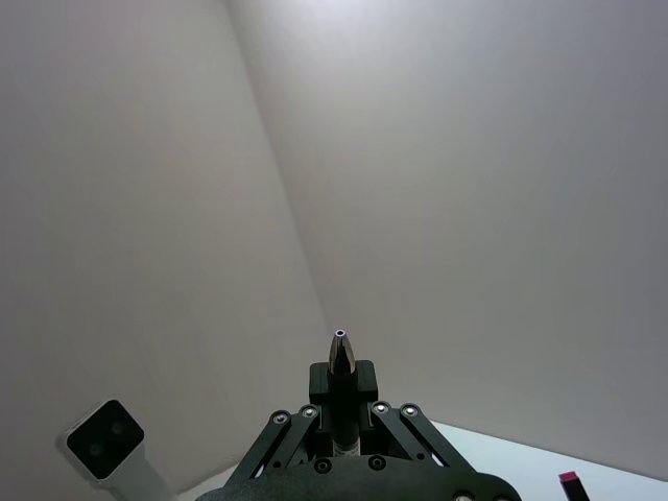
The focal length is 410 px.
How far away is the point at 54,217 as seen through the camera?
630 millimetres

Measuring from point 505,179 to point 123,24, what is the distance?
26.61 inches

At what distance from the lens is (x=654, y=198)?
407mm

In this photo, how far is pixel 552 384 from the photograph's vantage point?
563 millimetres

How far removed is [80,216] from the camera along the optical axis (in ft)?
2.133

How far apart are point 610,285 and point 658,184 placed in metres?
0.123

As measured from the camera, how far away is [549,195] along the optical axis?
493mm

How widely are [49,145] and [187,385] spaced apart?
0.455m

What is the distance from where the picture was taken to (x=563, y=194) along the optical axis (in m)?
0.480

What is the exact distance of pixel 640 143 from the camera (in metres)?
0.404

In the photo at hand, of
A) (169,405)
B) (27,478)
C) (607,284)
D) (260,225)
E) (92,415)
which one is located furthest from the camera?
(260,225)

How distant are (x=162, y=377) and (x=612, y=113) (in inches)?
29.29

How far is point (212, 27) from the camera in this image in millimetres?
800

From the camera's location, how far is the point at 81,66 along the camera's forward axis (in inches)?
26.01

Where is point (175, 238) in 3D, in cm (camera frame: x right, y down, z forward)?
(-27.9, -2.2, 73.6)

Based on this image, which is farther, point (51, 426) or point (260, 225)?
point (260, 225)

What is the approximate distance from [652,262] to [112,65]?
2.691ft

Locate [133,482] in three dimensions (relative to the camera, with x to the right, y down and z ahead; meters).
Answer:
(-0.146, 0.170, 0.299)

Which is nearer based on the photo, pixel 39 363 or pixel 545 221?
pixel 545 221

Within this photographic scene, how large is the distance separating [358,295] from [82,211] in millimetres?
507

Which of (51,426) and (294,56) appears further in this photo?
(294,56)

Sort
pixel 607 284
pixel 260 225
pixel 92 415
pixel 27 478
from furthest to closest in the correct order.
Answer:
pixel 260 225
pixel 27 478
pixel 607 284
pixel 92 415

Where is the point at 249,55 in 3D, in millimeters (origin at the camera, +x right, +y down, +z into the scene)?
(-171, -410, 860)
